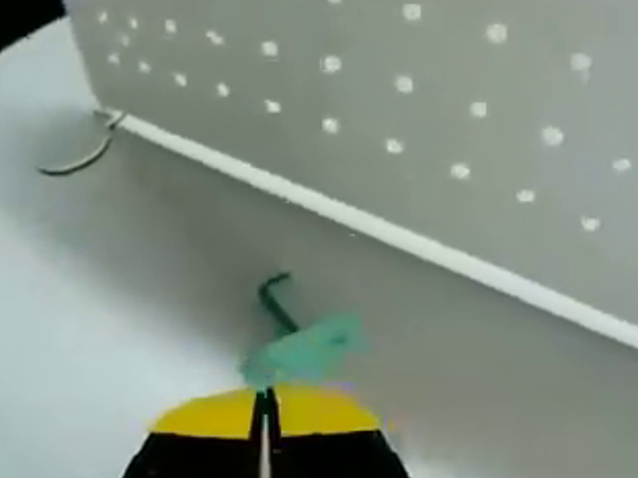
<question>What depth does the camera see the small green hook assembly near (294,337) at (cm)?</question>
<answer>That's 15.8 centimetres.</answer>
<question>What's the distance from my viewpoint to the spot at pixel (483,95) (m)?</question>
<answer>About 0.120 metres.</answer>
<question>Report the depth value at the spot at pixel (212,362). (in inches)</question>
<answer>It's roughly 5.9 inches from the lens.</answer>
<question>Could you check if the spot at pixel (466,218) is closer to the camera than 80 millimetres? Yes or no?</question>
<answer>No</answer>
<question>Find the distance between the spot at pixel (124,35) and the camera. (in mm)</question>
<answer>It's about 180 millimetres away.</answer>
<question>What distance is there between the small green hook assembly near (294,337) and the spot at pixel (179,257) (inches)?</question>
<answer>approx 2.4 inches</answer>
